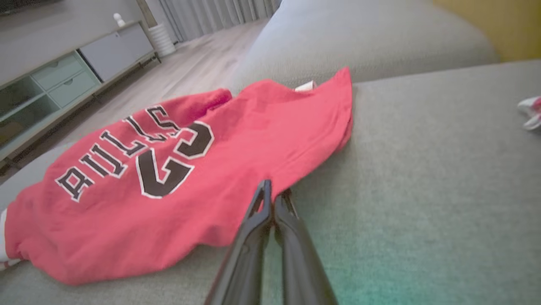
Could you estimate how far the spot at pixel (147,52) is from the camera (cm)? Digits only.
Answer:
239
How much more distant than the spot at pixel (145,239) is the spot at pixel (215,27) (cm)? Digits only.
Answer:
304
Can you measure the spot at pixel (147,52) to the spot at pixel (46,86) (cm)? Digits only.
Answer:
119
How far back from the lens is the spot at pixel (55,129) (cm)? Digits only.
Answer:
179
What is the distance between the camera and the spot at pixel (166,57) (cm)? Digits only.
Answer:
275
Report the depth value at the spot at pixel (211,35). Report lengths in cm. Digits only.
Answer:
306
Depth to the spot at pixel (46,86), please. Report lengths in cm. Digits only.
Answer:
149
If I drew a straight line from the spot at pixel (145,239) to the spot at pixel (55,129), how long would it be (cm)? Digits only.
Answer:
252
